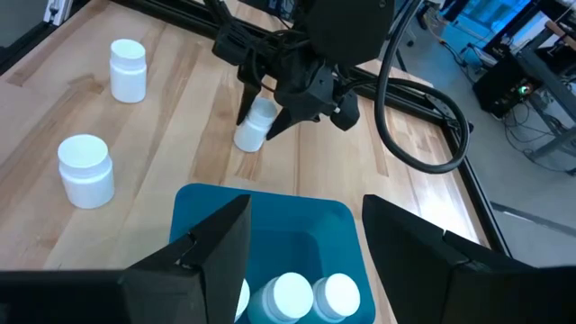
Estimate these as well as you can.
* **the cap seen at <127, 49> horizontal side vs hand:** Left
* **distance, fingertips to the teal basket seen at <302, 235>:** 26.0 cm
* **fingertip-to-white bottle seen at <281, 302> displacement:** Left by 1.5 cm / down by 13.1 cm / forward by 8.1 cm
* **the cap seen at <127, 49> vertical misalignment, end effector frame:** Up by 5.8 cm
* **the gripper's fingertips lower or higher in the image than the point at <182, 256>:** Higher
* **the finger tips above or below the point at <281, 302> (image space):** Above
